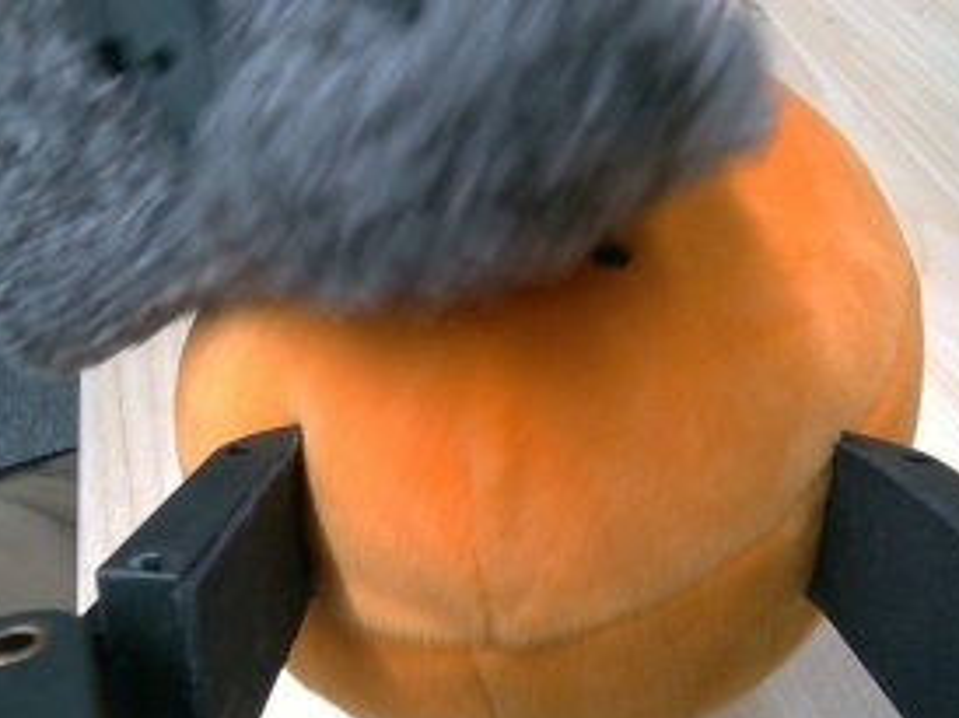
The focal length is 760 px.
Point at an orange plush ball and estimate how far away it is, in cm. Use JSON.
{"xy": [568, 436], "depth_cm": 8.2}
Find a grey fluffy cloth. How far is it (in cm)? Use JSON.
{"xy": [435, 138], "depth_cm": 7.5}
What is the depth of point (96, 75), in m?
0.093
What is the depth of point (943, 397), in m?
0.190
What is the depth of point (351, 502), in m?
0.086
